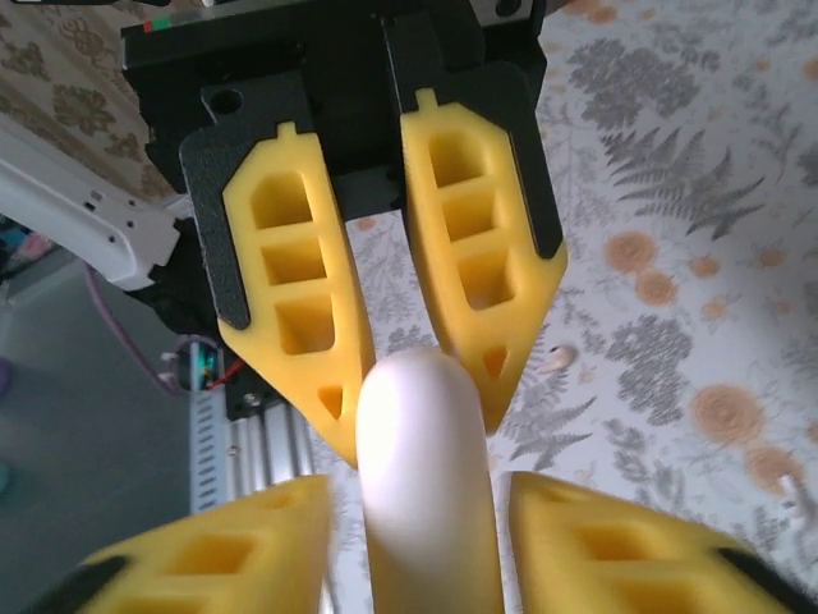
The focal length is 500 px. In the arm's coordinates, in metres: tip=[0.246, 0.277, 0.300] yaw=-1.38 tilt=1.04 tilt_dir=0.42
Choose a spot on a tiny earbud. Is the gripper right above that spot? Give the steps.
Tiny earbud: at (564, 354)
Where the gripper would land: (419, 496)
Offset right in the picture ≈ 0.021 m
Offset up in the picture ≈ 0.156 m
Picture right, in the arm's axes = (cos(yaw), sin(yaw)) = (cos(-1.38), sin(-1.38)) = (0.190, -0.982)
Picture up, in the arm's axes = (-sin(yaw), cos(yaw)) = (0.982, 0.190)
Move = offset right × picture right + offset up × picture up = 0.021 × (0.190, -0.982) + 0.156 × (0.982, 0.190) = (0.157, 0.009) m
New position = tip + move = (0.246, 0.277) + (0.157, 0.009) = (0.403, 0.286) m
Distance to move = √(0.157² + 0.009²) = 0.157 m
Lined up (within 0.02 m)? 0.157 ≥ 0.02, so no
